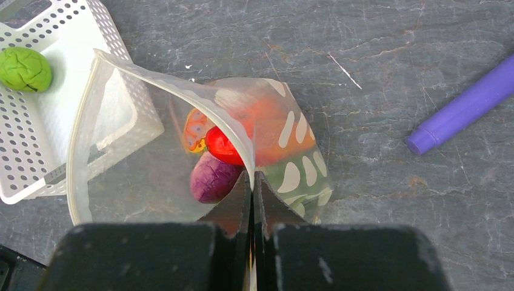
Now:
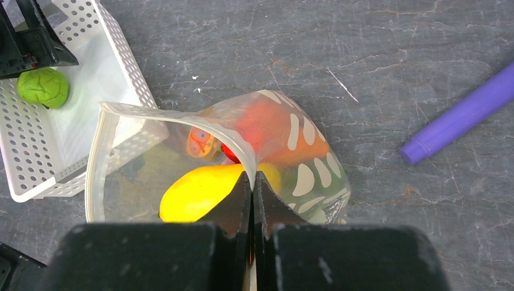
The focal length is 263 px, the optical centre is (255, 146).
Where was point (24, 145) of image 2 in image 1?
[12, 142]
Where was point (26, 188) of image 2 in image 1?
[16, 188]
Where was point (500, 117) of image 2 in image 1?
out of view
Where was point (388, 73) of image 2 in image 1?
[393, 57]
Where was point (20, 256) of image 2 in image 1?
[18, 257]
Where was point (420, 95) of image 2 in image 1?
[428, 80]
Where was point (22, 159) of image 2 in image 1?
[10, 157]
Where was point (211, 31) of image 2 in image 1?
[204, 16]
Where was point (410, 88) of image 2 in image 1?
[417, 72]
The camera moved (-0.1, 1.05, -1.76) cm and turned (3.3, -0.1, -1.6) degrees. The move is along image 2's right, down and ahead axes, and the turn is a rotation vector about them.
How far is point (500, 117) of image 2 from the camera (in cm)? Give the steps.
Same point in image 1: out of view, so can't triangulate
Estimated depth ~ 32.6 cm
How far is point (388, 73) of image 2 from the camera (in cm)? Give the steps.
Same point in image 1: (393, 57)
Lens distortion: small
With the camera's turn undone = (393, 57) rotated by (-3.3, 0.1, 1.6) degrees = (393, 77)
Parallax in x = 393 - 388 = 5 px, too small to triangulate
Estimated depth ~ 36.7 cm
